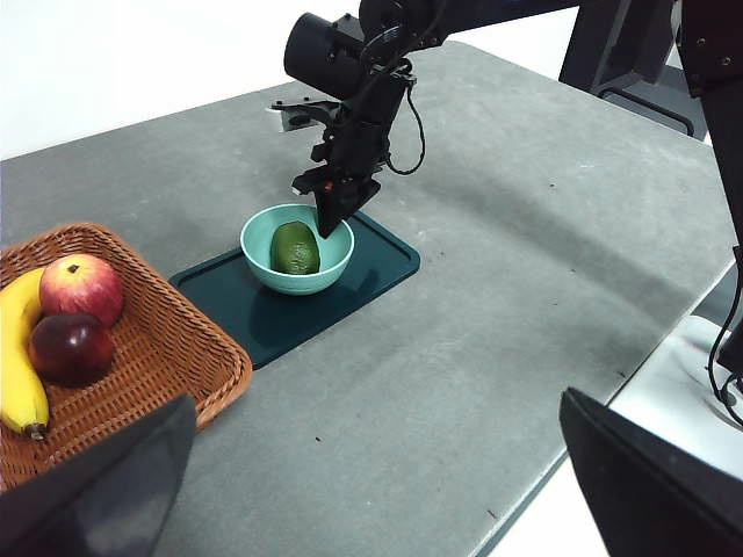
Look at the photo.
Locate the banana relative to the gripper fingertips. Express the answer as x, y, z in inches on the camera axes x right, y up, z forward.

(-11.1, -2.8, 11.6)

